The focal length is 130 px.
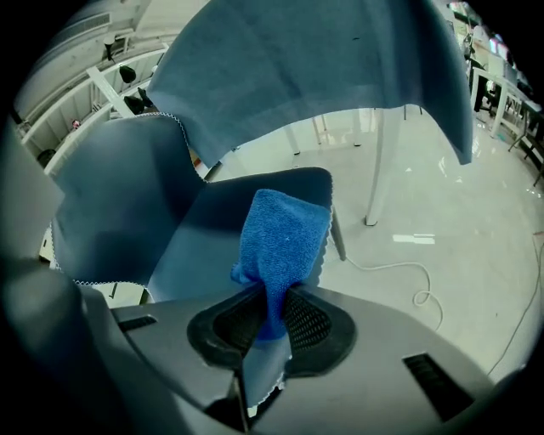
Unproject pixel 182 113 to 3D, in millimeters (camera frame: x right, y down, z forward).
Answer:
(-244, -277, 240)

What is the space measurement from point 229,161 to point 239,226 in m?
0.323

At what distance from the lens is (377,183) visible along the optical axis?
1.009ft

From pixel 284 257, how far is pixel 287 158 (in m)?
1.091

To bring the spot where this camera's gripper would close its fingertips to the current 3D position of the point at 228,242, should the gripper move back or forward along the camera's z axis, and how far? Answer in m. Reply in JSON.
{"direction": "forward", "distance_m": 0.090}

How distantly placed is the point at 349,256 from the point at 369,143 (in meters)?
0.864

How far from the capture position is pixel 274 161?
3.640 ft

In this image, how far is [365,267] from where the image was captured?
40.4cm

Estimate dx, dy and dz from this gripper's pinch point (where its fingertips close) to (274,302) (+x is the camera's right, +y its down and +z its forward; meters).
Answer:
(0.007, 0.018, -0.011)

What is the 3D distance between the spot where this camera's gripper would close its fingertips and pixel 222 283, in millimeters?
91

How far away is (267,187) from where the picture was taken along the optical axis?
9.28 inches

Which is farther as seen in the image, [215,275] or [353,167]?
[353,167]

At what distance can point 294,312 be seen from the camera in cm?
8.6

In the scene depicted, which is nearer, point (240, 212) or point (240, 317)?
point (240, 317)

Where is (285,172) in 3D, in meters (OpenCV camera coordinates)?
(0.022, -0.090, 0.243)

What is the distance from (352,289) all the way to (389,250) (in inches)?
8.36

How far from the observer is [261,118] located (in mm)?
259

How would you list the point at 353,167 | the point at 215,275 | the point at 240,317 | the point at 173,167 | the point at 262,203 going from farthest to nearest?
the point at 353,167
the point at 173,167
the point at 215,275
the point at 262,203
the point at 240,317

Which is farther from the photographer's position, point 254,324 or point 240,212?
point 240,212

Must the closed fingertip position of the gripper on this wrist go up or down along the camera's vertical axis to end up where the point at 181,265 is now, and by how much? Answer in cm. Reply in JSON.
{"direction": "down", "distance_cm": 4.4}

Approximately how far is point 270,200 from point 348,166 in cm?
81.4

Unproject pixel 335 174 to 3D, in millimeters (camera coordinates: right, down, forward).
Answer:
(376, -265, 723)

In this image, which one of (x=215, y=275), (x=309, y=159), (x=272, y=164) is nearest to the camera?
(x=215, y=275)

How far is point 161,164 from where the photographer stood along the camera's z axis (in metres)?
0.259

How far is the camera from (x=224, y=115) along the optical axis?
10.16 inches

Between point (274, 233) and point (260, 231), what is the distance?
0.043 ft

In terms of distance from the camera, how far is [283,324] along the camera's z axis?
0.097m
